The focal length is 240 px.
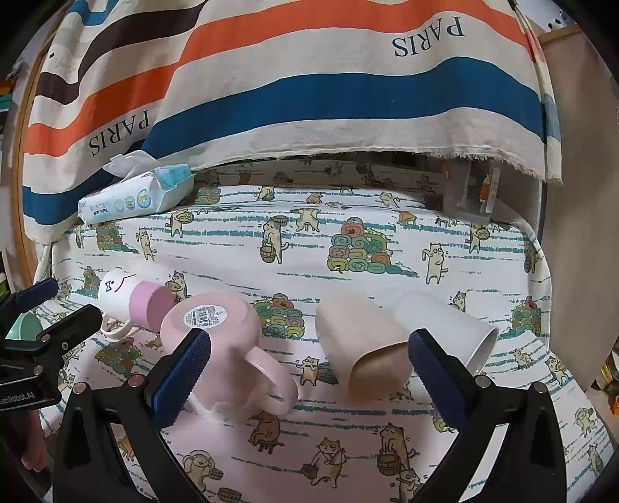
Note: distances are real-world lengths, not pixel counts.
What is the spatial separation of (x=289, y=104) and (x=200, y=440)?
0.379 m

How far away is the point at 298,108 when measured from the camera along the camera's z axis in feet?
0.858

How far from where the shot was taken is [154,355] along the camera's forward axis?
0.230 metres

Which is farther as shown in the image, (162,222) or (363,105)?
(162,222)

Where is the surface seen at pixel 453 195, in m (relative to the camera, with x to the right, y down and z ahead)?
(0.188, -0.086, 0.261)

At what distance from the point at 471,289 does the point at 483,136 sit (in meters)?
0.204

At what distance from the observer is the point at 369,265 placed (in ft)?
0.902

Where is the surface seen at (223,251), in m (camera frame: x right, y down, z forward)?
(-0.108, -0.012, 0.284)

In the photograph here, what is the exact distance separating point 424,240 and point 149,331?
0.387m

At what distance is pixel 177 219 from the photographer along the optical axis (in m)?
0.279

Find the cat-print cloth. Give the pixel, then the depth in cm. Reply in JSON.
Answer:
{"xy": [348, 232], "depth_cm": 26.9}

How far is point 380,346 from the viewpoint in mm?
171

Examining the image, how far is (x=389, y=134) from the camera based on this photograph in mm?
266

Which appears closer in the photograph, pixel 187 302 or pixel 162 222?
pixel 187 302

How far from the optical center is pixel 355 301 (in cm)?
24.5

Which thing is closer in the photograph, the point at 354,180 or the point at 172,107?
the point at 172,107

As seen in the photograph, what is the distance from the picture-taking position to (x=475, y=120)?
165 millimetres

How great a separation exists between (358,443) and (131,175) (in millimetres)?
464
